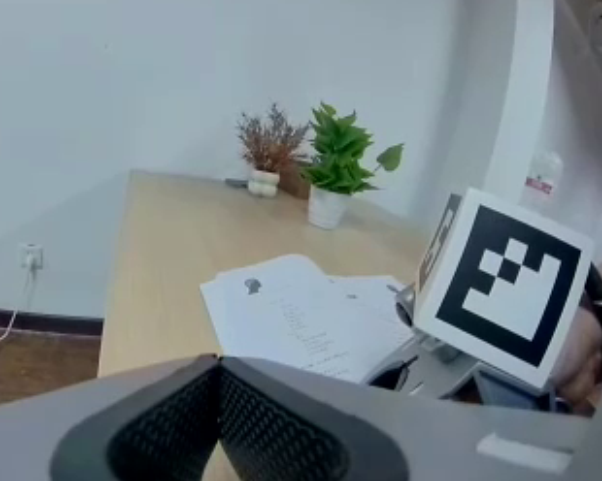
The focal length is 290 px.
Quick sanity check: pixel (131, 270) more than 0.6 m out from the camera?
no
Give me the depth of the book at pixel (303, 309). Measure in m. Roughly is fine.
about 0.33 m
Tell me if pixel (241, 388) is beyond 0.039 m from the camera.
yes
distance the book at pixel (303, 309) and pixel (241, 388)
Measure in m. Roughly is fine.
about 0.24 m
